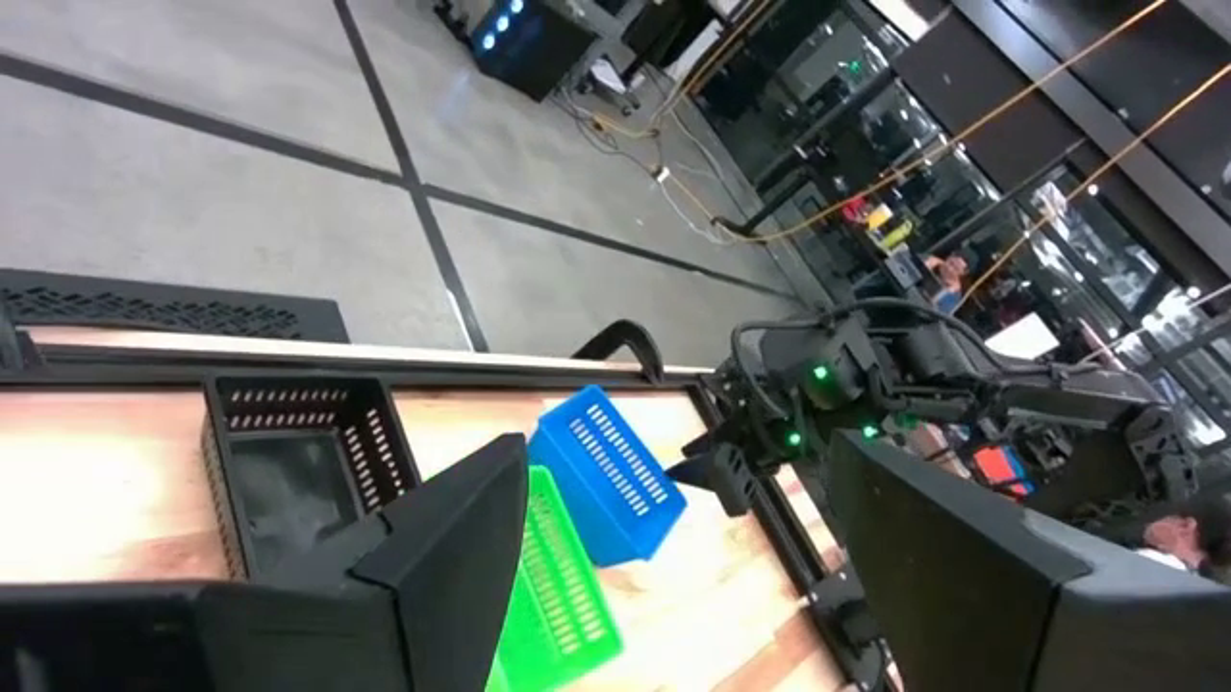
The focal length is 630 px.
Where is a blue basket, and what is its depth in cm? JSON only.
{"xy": [583, 444], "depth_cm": 61.3}
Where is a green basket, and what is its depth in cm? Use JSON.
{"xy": [558, 635], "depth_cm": 44.7}
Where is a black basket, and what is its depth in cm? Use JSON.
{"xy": [310, 464], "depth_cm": 41.6}
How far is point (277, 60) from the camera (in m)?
2.071
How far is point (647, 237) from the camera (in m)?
3.475
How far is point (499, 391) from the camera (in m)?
0.603
